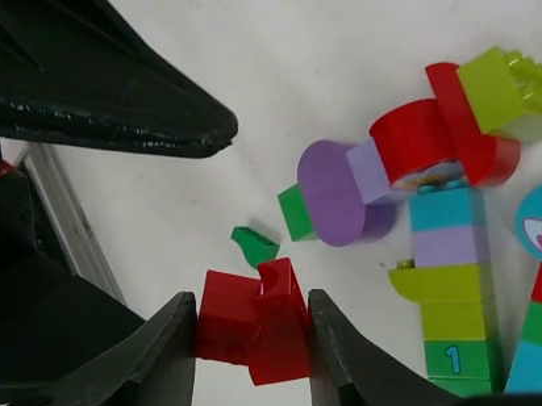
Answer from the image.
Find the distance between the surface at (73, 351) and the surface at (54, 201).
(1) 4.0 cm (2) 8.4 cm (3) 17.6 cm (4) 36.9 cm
4
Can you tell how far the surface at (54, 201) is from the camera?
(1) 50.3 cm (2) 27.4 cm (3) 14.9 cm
1
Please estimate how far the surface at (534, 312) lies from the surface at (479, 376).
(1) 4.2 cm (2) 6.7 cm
1
